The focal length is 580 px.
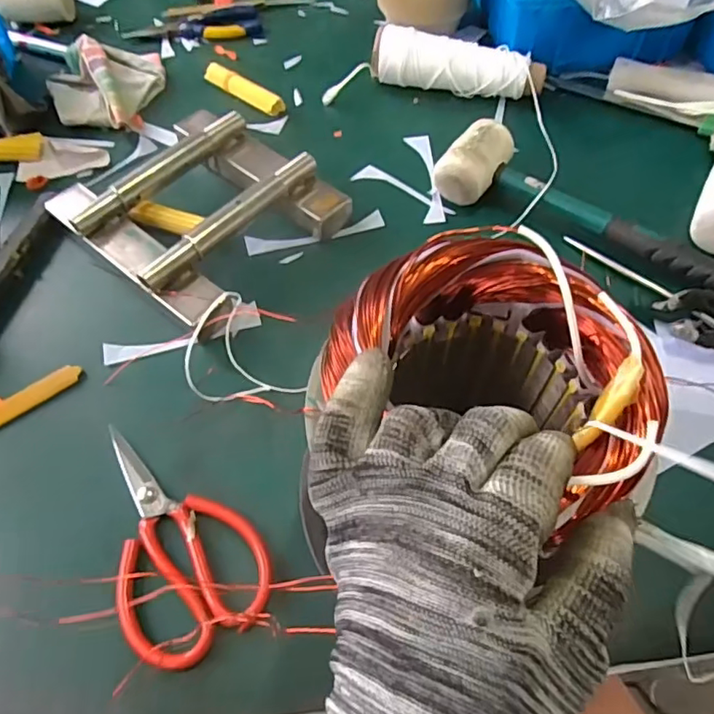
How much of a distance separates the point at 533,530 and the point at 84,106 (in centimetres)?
61.3

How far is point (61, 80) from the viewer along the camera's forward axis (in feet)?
2.012

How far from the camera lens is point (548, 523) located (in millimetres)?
174

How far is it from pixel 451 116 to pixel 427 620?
20.60 inches

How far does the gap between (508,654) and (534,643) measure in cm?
1.1

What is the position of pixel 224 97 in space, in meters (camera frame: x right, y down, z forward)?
(-0.137, -0.268, 0.596)

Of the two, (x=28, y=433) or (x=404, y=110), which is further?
(x=404, y=110)

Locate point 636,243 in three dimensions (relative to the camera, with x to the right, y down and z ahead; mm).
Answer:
(218, -88, 449)

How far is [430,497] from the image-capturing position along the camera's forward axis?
17.8 centimetres

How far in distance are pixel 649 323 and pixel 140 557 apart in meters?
0.393

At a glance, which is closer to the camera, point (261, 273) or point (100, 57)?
point (261, 273)

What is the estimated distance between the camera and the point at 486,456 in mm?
185

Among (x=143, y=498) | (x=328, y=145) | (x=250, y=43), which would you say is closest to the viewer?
(x=143, y=498)

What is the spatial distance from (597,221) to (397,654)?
1.310 feet

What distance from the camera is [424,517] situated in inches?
6.85

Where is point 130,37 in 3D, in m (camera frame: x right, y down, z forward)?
(-0.266, -0.374, 0.673)

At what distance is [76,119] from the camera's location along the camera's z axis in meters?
0.573

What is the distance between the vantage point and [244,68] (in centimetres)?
63.3

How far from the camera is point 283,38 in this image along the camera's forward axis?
2.170ft

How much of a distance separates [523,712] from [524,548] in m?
0.044

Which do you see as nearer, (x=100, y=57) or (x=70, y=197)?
(x=70, y=197)

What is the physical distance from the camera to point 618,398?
0.206 metres

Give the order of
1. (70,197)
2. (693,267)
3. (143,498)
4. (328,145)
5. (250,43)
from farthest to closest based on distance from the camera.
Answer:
(250,43)
(328,145)
(70,197)
(693,267)
(143,498)
